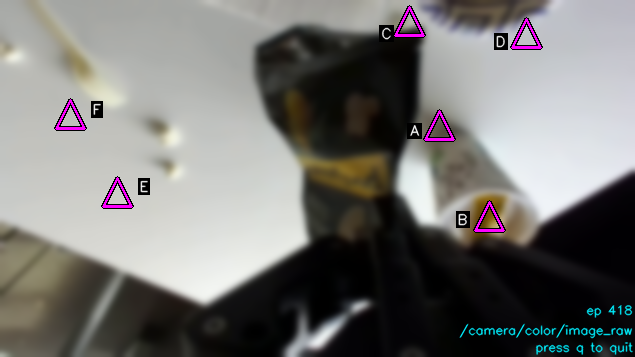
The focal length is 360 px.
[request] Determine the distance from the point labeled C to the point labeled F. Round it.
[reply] 0.38 m
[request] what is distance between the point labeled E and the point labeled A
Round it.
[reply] 0.42 m
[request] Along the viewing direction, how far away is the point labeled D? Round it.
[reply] 0.34 m
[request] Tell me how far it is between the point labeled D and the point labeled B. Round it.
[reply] 0.17 m
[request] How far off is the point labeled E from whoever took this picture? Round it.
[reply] 0.49 m
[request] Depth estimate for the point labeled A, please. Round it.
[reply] 0.40 m
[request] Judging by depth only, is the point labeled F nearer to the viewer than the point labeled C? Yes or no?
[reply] No
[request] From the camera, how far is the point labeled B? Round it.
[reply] 0.32 m
